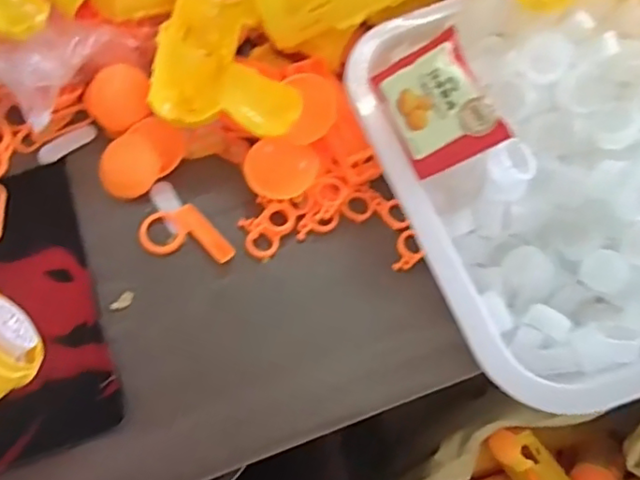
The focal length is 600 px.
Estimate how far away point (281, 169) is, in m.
0.463
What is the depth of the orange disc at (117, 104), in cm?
50.3
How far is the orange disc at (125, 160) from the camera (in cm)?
49.2
